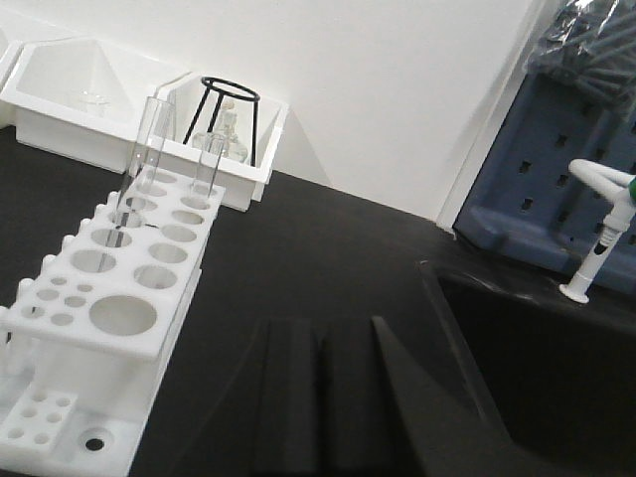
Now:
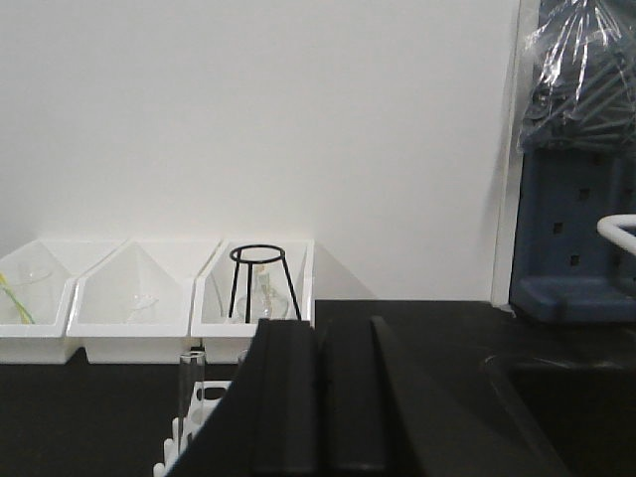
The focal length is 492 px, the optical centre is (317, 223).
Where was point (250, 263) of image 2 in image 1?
[222, 93]
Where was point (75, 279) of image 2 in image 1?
[22, 43]
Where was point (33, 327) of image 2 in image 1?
out of view
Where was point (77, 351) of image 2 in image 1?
[5, 127]
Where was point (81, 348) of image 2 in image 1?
[12, 126]
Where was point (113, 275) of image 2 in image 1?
[64, 61]
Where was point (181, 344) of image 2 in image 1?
[124, 150]
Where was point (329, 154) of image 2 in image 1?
[334, 15]
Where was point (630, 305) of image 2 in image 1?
[562, 256]
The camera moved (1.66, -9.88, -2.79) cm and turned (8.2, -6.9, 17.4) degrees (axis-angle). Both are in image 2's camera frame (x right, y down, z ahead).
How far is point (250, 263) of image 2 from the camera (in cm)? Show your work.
Match in image 1: (222, 93)
Lens distortion: small
With the camera's turn undone = (222, 93) rotated by (-8.2, 6.9, -17.4) degrees = (260, 191)
Shift in y = 191 − 263 = -72 px
Pixels from centre = 191 − 223 = -32 px
Depth = (focal length × move down − pixels from centre × move ahead) / shift = (492 × (-9.88) − (-32) × (-2.79)) / (-72) = (-4860.96 − 89.28) / (-72) = -4950.24 / (-72) = 68.8 cm
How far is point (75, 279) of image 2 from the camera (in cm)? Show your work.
Match in image 1: (22, 43)
Lens distortion: small
With the camera's turn undone = (22, 43) rotated by (-8.2, 6.9, -17.4) degrees = (78, 205)
Shift in y = 205 − 279 = -74 px
Pixels from centre = 205 − 223 = -18 px
Depth = (focal length × move down − pixels from centre × move ahead) / shift = (492 × (-9.88) − (-18) × (-2.79)) / (-74) = (-4860.96 − 50.22) / (-74) = -4911.18 / (-74) = 66.4 cm
